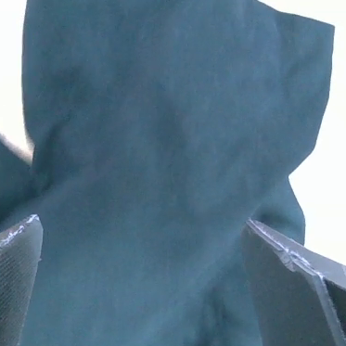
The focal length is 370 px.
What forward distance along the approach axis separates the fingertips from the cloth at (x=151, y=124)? Approximately 9.6 centimetres.
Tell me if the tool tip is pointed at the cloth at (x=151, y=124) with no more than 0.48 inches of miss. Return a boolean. False
